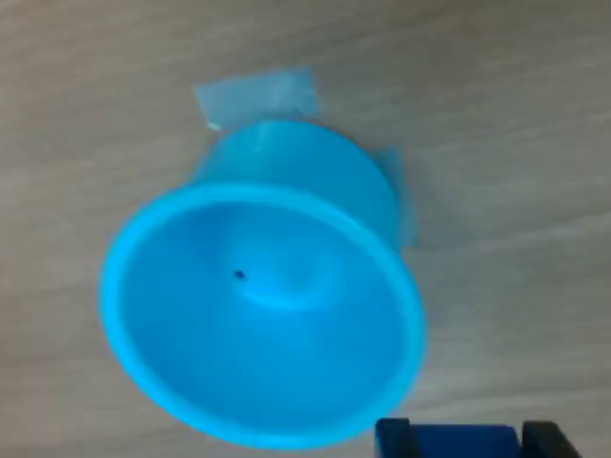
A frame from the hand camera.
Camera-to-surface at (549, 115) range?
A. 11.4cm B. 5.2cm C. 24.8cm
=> C
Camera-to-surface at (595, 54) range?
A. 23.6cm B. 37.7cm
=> A
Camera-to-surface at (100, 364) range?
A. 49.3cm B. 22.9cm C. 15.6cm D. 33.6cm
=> D
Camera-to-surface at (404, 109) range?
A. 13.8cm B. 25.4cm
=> B
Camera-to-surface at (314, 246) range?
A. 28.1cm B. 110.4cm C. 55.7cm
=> A
